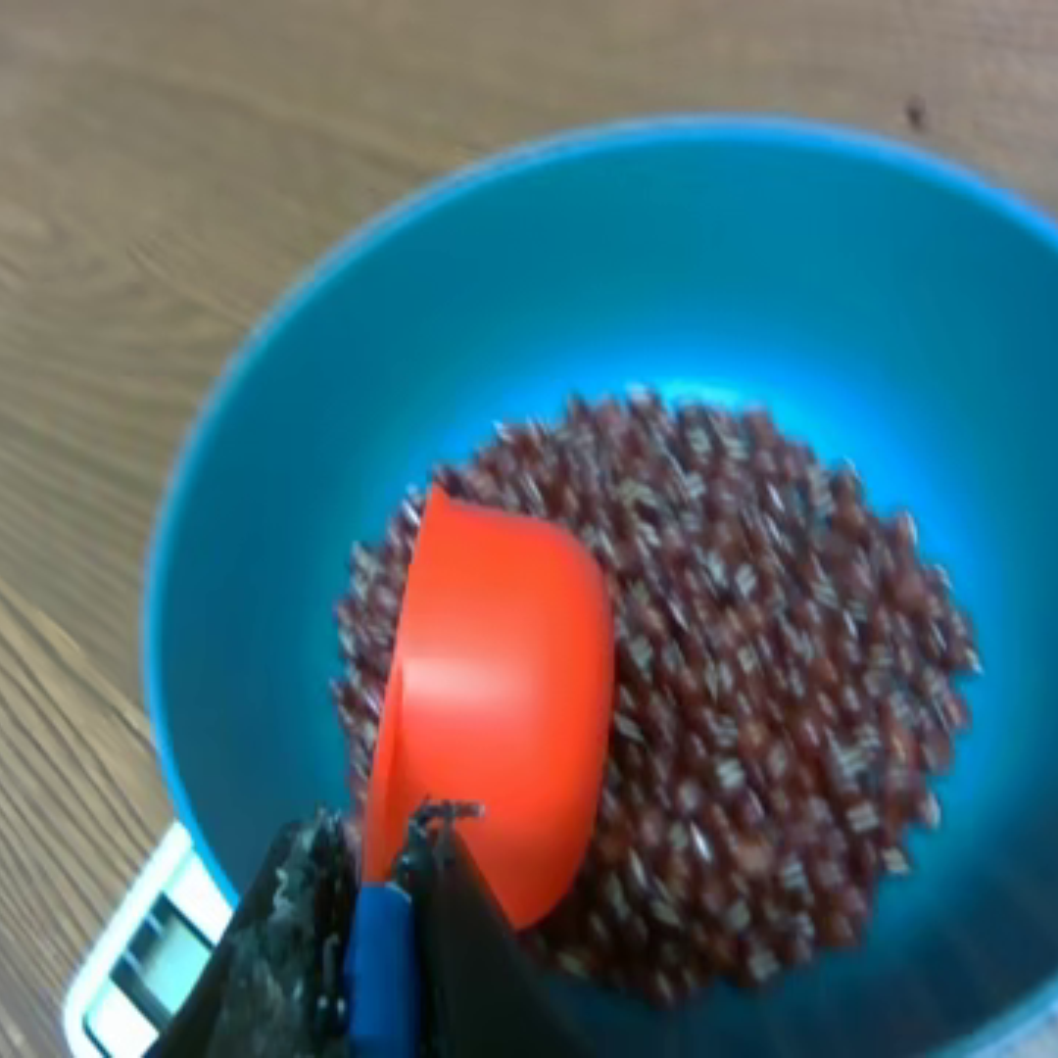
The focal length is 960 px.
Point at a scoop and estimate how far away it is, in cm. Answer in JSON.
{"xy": [498, 700], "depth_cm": 11.5}
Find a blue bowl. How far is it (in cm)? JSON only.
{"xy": [765, 263], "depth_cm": 19.3}
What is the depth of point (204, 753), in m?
0.167
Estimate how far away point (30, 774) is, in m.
0.291
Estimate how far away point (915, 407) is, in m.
0.188
